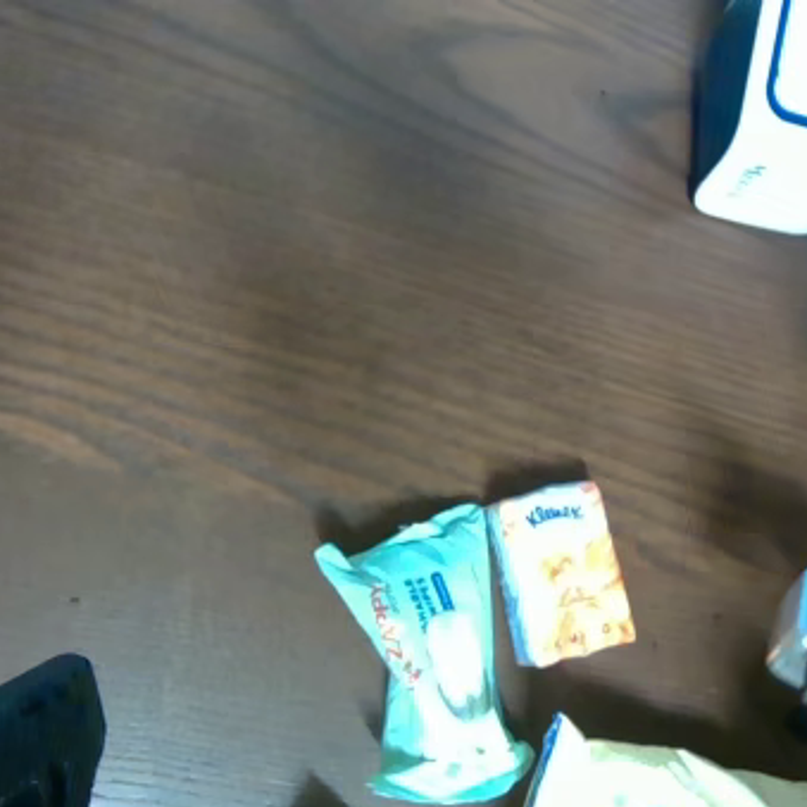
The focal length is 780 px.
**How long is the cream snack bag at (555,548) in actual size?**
73 millimeters

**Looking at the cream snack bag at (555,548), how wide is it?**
52 millimeters

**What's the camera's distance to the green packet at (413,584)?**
316 millimeters

